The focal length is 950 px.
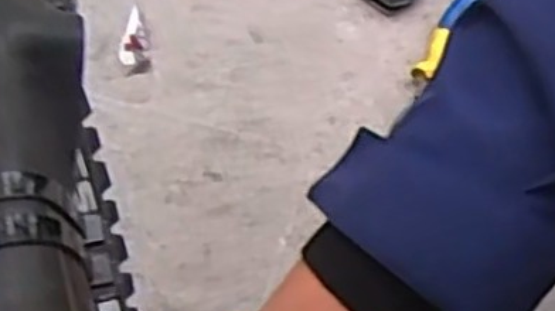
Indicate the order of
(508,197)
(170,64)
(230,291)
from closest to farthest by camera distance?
1. (508,197)
2. (230,291)
3. (170,64)

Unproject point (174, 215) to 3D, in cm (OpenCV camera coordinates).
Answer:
(-6.5, 3.8, 61.3)

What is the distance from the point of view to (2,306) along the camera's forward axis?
21.2cm

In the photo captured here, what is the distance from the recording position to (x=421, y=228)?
323mm

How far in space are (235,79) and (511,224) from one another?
0.366 meters

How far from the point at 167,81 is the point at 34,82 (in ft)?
1.347

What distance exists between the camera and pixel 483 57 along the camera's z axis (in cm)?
32.8

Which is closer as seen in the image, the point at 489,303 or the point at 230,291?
the point at 489,303

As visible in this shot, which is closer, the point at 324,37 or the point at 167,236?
the point at 167,236

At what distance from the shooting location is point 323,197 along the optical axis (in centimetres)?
35.5

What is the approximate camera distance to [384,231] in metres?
0.330

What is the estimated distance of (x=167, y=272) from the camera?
1.964 ft

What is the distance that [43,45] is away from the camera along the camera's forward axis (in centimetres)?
25.4

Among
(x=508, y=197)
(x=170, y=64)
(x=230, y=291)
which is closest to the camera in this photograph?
(x=508, y=197)

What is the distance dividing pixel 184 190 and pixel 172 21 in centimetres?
13.3

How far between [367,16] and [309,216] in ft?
0.516

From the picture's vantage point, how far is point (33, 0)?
0.855 ft

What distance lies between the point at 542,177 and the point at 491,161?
0.70 inches

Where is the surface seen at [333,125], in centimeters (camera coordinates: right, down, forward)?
(3.8, -2.0, 63.6)

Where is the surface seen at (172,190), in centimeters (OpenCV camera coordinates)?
(-6.8, 2.2, 62.1)

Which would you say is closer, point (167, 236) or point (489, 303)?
point (489, 303)

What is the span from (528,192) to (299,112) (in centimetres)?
34.1

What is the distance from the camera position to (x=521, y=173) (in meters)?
0.312
